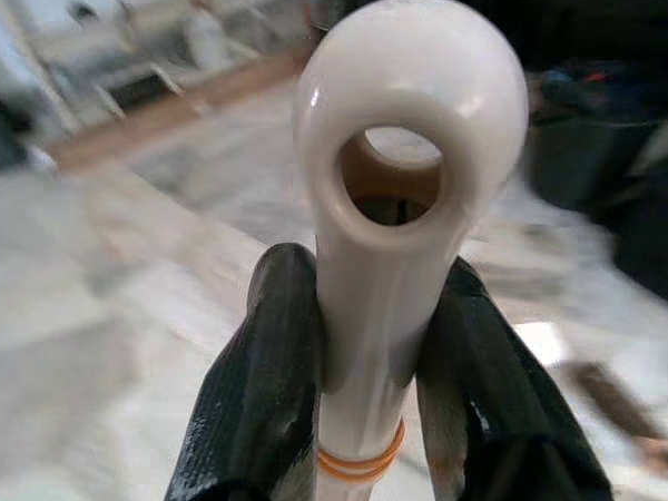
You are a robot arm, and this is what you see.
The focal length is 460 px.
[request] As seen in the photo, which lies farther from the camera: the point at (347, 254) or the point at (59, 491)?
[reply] The point at (59, 491)
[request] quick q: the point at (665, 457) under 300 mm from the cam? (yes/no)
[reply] No
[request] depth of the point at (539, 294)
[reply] 957 mm
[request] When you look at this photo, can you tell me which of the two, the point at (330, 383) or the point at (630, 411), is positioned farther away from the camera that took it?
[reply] The point at (630, 411)
